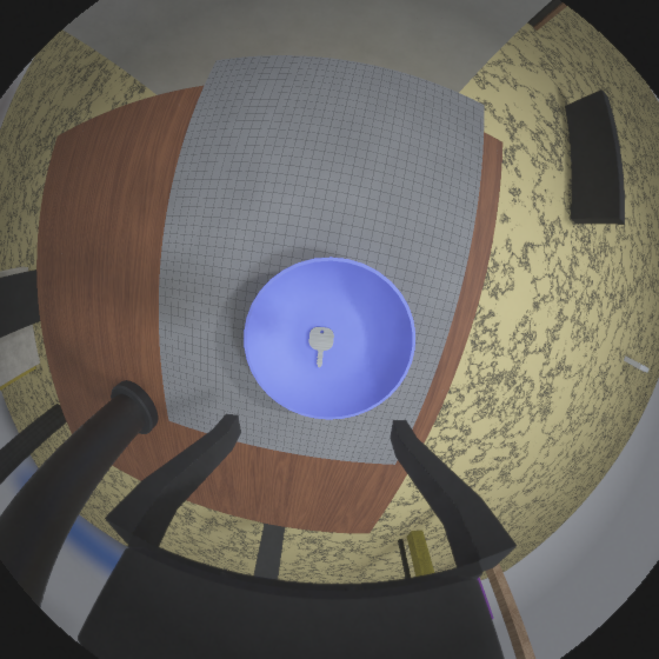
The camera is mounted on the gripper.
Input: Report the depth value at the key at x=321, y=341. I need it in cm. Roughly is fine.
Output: 26 cm.
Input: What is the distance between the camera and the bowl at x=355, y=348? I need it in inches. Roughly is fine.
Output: The camera is 10 in from the bowl at x=355, y=348.
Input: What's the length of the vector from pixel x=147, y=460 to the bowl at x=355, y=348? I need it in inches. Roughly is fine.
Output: ~17 in
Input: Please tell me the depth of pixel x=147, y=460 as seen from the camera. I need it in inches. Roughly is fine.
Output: Maybe 13 in.
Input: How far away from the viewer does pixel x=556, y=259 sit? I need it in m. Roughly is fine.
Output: 0.80 m.
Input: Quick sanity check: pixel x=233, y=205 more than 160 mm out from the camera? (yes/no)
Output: Yes.
